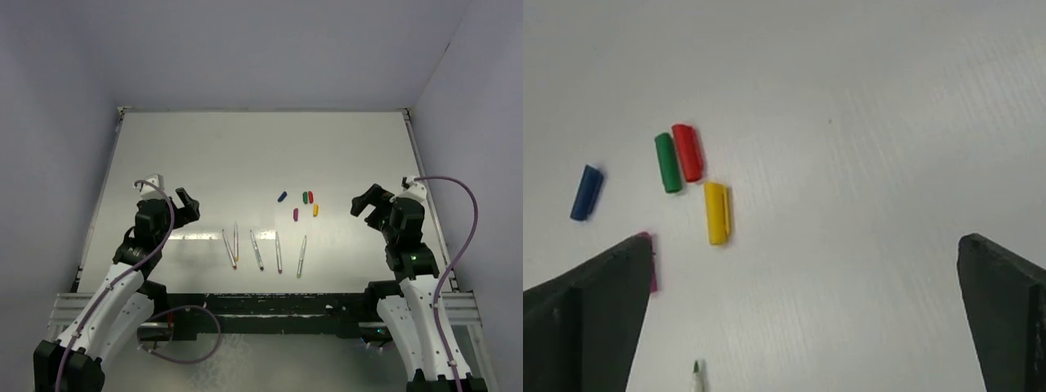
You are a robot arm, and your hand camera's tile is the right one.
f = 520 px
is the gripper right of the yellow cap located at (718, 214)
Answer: Yes
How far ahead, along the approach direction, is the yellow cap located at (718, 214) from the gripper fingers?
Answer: Looks like 11.8cm.
